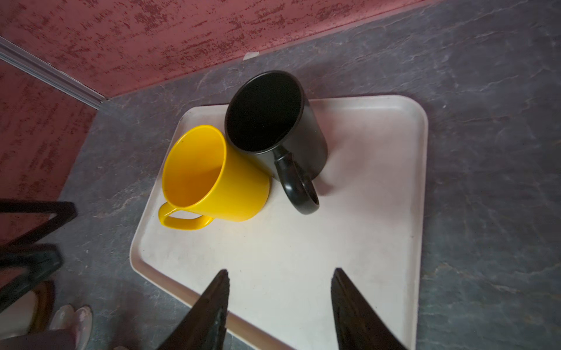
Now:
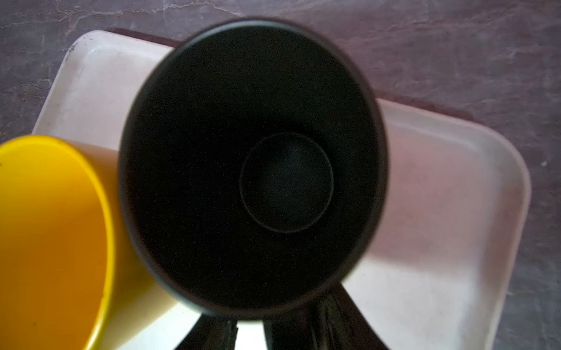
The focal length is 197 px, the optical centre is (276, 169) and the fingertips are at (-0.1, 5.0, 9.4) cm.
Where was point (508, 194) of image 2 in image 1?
[420, 126]
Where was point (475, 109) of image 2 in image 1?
[398, 90]
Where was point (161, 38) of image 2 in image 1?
[224, 103]
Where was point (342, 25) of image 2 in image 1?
[318, 71]
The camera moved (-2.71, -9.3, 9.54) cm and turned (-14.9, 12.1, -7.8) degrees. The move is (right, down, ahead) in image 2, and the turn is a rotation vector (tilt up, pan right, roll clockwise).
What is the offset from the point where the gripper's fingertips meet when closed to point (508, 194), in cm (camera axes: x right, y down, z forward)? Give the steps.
Match in image 1: (420, 126)
Lens distortion: small
Without the rotation = (420, 126) rotated by (14.9, -12.1, 7.8) degrees = (379, 94)
Shift in x = 379 - 508 = -129 px
Pixels from centre = 379 - 276 = 103 px
Depth = (focal length * move right - pixels from centre * move ahead) / shift = (197 * (-2.71) - 103 * 9.54) / (-129) = (-533.87 - 982.62) / (-129) = -1516.49 / (-129) = 11.8 cm
Right of the camera = (x - centre x) * depth / focal length = (508 - 276) * 11.8 / 197 = 13.9 cm
Down from the camera = (y - centre y) * depth / focal length = (194 - 169) * 11.8 / 197 = 1.5 cm
From the fingertips = (right, down, depth) - fingertips = (13.9, 1.5, 11.8) - (-0.1, 5.0, 9.4) = (14.0, -3.5, 2.4) cm
Is that point where the fingertips would close? no
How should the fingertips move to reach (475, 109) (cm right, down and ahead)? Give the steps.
Match in image 1: (398, 90)
Lens distortion: small
Without the rotation = (398, 90) rotated by (14.9, -12.1, 7.8) degrees = (371, 52)
Shift in x = 371 - 475 = -104 px
Pixels from centre = 371 - 276 = 95 px
Depth = (focal length * move right - pixels from centre * move ahead) / shift = (197 * (-2.71) - 95 * 9.54) / (-104) = (-533.87 - 906.3) / (-104) = -1440.17 / (-104) = 13.8 cm
Right of the camera ≈ 14.0 cm
Down from the camera ≈ -4.0 cm
From the fingertips = (right, down, depth) - fingertips = (14.0, -4.0, 13.8) - (-0.1, 5.0, 9.4) = (14.1, -9.0, 4.4) cm
Is that point where the fingertips would close? no
